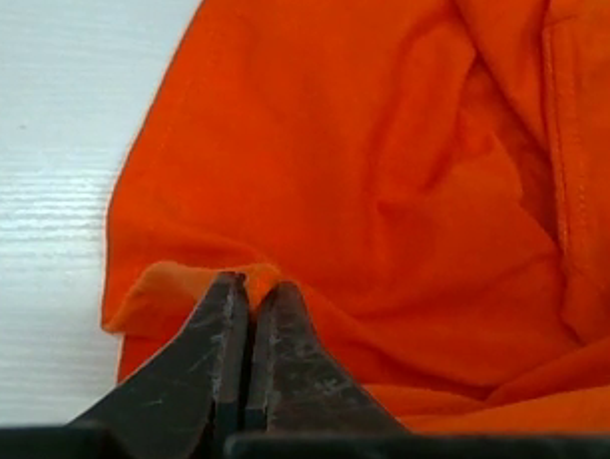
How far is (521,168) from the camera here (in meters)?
0.344

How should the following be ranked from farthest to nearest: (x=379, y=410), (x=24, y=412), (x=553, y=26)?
(x=553, y=26) → (x=24, y=412) → (x=379, y=410)

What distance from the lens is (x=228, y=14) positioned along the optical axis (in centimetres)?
33.7

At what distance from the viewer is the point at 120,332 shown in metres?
0.313

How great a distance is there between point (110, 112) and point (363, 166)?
11.0 cm

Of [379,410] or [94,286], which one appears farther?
[94,286]

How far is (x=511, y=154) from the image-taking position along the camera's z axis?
34.4 centimetres

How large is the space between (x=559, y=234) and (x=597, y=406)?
2.98 inches

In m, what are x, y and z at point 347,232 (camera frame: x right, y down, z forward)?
(0.018, 0.001, 0.329)

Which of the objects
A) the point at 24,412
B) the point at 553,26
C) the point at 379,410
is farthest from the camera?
the point at 553,26

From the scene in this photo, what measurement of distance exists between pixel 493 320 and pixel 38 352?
0.187 meters

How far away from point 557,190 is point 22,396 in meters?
0.235

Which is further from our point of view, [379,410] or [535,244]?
[535,244]

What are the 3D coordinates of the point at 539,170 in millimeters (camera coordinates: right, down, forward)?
(103, -26, 344)

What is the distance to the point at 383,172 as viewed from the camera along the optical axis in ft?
1.102

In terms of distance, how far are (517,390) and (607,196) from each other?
0.091 m

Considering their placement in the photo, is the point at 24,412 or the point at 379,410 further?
the point at 24,412

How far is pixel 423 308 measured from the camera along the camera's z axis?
1.074 ft

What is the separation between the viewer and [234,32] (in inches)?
13.25

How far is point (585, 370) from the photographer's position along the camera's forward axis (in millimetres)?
306

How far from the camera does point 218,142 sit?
33.0cm

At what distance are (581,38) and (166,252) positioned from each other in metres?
0.198

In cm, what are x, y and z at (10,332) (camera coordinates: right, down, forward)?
(-11.9, 4.1, 31.3)
